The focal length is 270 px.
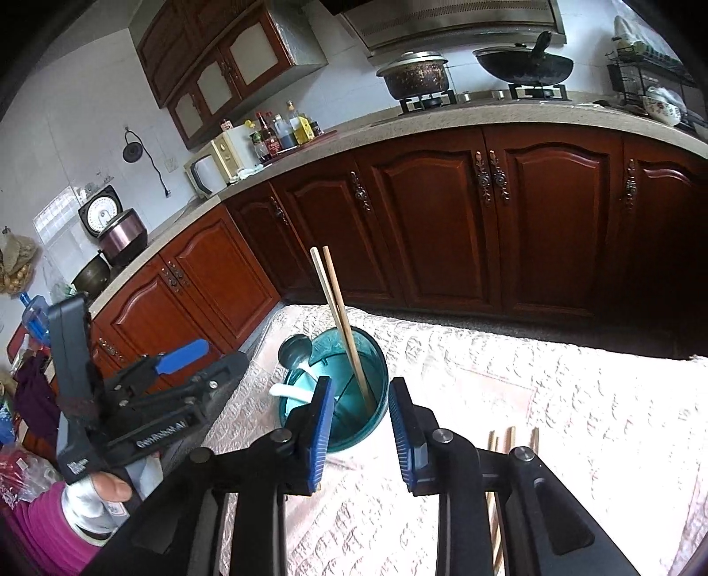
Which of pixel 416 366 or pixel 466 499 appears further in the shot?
pixel 416 366

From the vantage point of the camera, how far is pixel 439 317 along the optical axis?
113.1 cm

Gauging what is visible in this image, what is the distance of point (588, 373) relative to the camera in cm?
21.7

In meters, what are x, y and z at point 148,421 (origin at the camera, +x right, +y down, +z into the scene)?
(-0.122, 0.063, 0.113)

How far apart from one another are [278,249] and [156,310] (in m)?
0.649

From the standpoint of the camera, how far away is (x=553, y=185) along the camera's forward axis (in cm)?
52.1

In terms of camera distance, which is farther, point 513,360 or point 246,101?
point 246,101

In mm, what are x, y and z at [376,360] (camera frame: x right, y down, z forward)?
(16, 44, 251)

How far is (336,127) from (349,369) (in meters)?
1.368

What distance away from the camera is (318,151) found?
2.508 ft

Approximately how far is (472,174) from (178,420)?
79.0 centimetres

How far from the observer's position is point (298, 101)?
3.749 feet

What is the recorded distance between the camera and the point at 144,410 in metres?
0.118

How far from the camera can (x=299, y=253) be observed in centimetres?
120.6

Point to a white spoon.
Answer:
(288, 390)

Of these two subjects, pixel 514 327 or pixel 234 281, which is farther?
pixel 234 281

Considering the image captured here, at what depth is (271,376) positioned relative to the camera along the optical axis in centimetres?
43.8

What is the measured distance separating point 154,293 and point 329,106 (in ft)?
4.085
